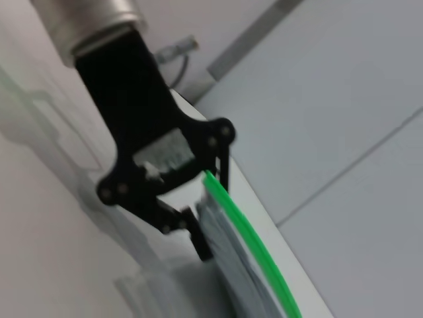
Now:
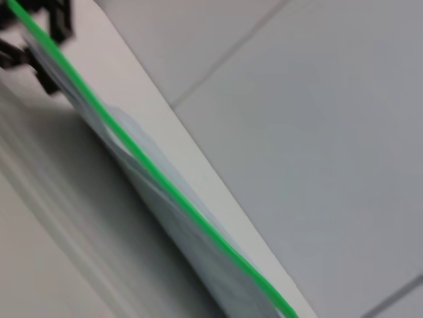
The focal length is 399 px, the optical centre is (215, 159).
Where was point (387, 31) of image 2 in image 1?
out of view
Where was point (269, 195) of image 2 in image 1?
out of view
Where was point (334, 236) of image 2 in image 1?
out of view
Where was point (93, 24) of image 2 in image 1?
hidden
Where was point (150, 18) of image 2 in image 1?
[252, 135]
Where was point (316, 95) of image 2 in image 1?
out of view
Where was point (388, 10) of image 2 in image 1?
out of view
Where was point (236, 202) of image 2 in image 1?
out of view
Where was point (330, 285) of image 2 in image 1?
out of view
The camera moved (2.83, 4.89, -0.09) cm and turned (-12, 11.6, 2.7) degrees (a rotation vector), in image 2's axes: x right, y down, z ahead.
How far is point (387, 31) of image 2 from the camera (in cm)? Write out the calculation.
In image 1: out of view, so can't triangulate
Depth ~ 47.5 cm
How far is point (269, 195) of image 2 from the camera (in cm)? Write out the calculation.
In image 1: out of view, so can't triangulate
Depth ~ 52.9 cm
